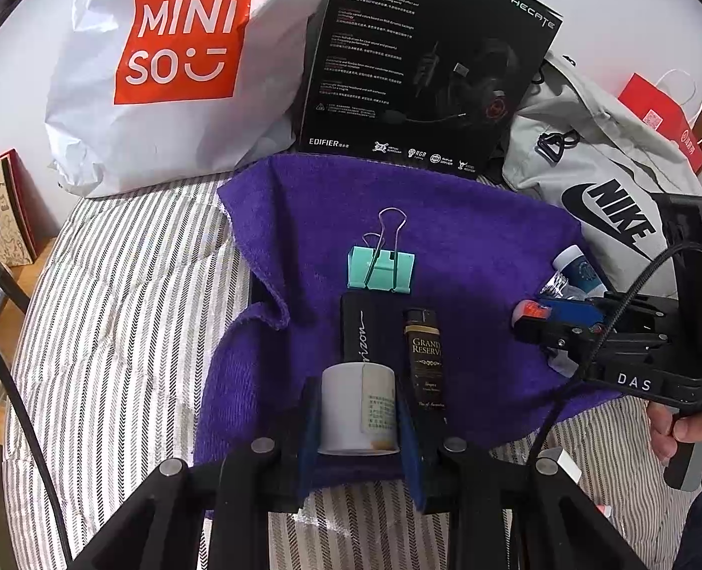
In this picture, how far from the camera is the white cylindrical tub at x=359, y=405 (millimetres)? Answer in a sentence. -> The depth of the white cylindrical tub at x=359, y=405 is 96 mm.
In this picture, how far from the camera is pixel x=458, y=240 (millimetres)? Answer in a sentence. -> The depth of pixel x=458, y=240 is 252 mm.
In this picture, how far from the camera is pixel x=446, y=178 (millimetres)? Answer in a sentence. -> The depth of pixel x=446, y=178 is 249 mm.
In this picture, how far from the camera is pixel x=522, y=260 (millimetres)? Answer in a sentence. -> The depth of pixel x=522, y=260 is 260 mm.
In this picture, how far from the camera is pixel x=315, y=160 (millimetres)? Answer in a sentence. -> The depth of pixel x=315, y=160 is 222 mm.
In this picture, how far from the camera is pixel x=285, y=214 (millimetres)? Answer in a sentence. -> The depth of pixel x=285, y=214 is 209 mm.
